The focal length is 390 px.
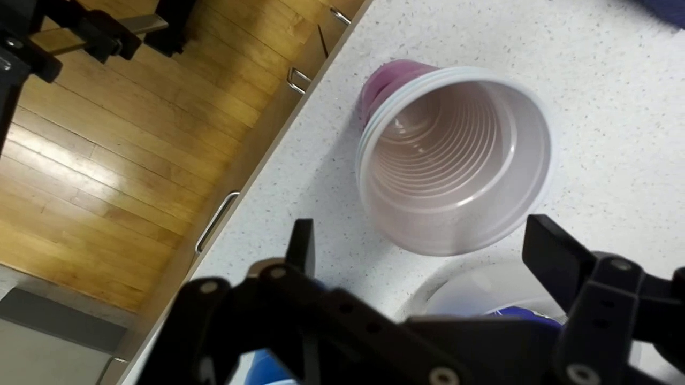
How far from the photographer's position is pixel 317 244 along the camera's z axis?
356 mm

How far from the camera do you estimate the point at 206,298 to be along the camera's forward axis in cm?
10.3

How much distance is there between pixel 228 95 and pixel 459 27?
0.98 m

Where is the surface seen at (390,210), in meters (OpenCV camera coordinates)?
(0.026, 0.011, 0.223)

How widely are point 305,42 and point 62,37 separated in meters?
0.86

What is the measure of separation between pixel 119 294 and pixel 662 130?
168.2cm

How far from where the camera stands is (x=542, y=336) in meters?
0.09

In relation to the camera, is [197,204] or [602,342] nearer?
[602,342]

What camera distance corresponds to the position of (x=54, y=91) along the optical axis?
3.686 feet

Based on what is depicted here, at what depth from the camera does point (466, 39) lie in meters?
0.28

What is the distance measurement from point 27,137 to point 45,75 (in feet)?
3.97

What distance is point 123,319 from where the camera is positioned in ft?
5.05

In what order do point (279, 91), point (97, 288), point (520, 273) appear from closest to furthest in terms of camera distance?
point (520, 273) < point (279, 91) < point (97, 288)

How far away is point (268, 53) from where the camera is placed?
1.10 metres

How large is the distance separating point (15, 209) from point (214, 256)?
1.35 m

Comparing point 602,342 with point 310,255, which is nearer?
point 602,342

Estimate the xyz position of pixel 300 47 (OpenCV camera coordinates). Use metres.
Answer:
(-0.125, -0.404, 1.096)

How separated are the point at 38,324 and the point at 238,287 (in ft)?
5.57

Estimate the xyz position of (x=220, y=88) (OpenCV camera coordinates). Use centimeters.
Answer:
(-36.2, -30.3, 114.2)

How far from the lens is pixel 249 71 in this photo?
44.14 inches

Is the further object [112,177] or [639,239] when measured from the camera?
[112,177]

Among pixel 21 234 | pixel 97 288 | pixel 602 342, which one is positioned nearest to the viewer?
pixel 602 342

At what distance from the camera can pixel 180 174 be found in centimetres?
126.7
